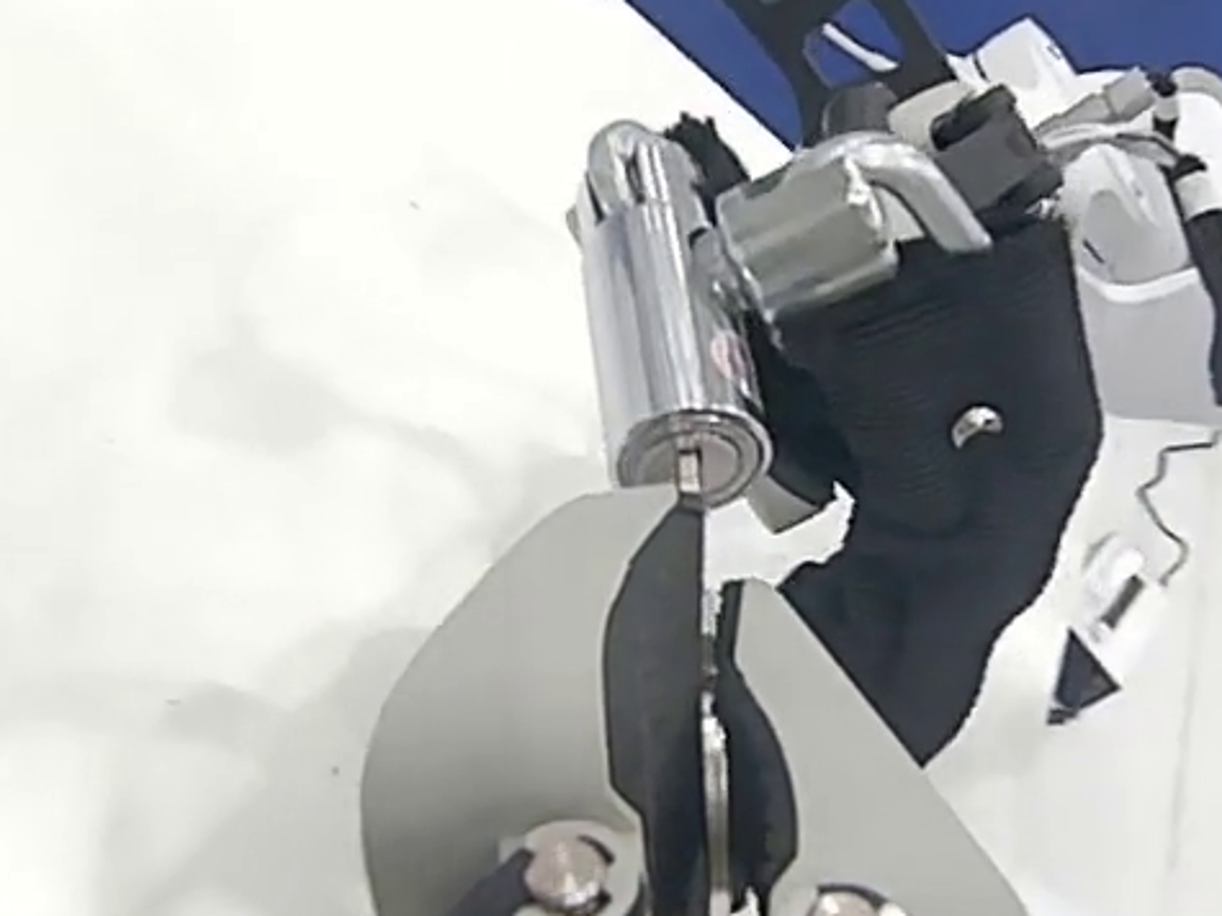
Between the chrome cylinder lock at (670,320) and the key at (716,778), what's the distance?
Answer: ~0.060m
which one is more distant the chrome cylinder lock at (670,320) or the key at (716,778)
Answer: the chrome cylinder lock
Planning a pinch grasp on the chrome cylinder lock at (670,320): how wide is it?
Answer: ~0.017m
